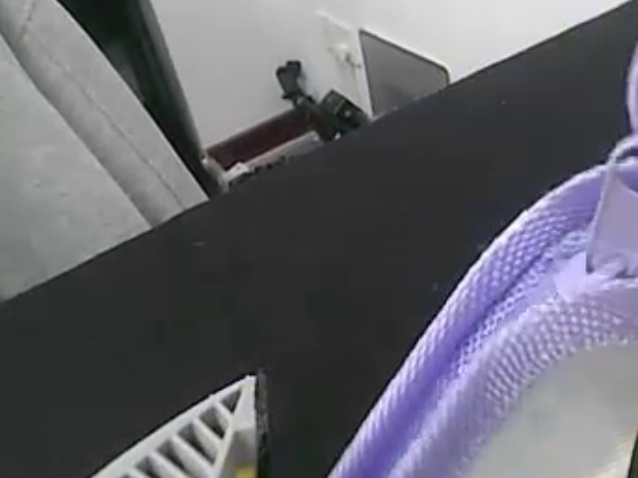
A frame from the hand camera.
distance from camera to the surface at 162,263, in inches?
About 18.6 inches from the camera.
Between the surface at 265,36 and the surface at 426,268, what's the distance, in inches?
I'd say 52.4 inches.
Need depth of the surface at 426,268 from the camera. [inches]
16.3 inches, roughly.
